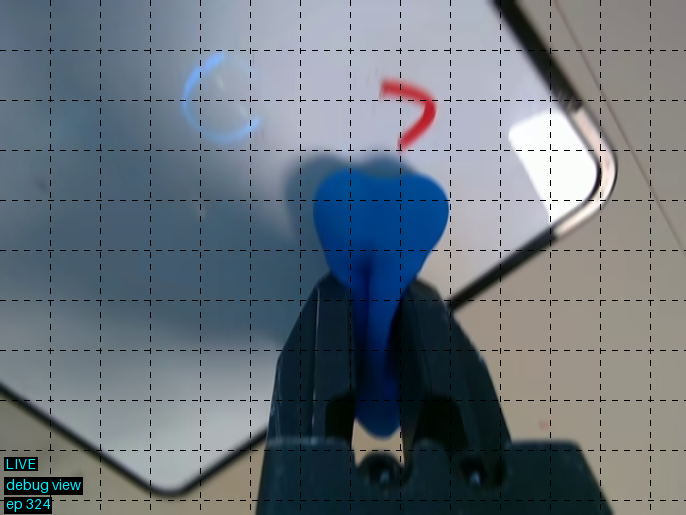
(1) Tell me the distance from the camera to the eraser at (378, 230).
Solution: Approx. 106 millimeters.
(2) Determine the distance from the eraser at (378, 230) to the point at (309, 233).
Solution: Approx. 39 millimeters.
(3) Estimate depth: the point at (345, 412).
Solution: Approx. 78 millimeters.
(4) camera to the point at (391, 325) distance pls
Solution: Approx. 108 millimeters.
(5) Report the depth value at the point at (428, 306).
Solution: Approx. 100 millimeters.
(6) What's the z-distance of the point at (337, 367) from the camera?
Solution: Approx. 81 millimeters.
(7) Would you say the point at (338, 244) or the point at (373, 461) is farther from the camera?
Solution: The point at (338, 244).
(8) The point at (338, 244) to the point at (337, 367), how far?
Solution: Approx. 36 millimeters.
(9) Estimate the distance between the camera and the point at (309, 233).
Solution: Approx. 140 millimeters.
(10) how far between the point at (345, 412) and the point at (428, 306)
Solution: Approx. 34 millimeters.
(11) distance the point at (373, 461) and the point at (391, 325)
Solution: Approx. 46 millimeters.
